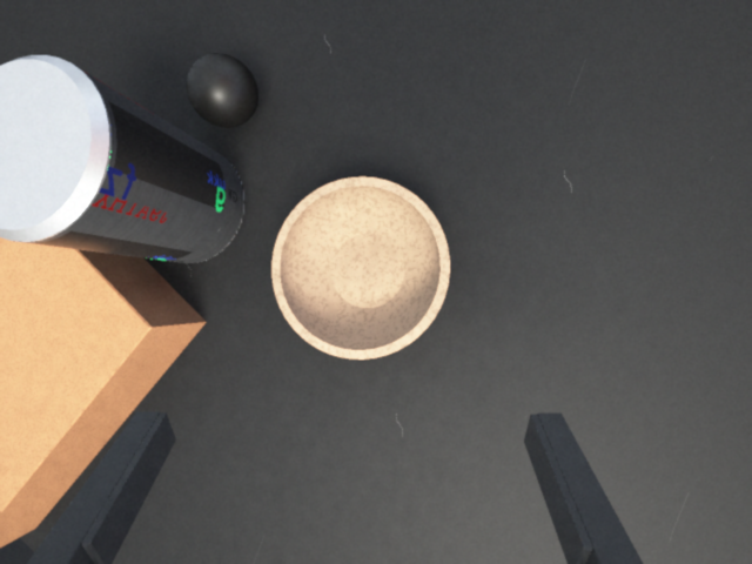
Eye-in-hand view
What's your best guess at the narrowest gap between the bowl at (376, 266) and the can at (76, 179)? About 0.04 meters.
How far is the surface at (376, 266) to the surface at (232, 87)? About 0.13 meters.
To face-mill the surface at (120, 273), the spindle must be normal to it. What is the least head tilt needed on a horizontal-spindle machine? About 0°.
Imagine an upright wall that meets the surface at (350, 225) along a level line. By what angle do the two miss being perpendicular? About 34°.
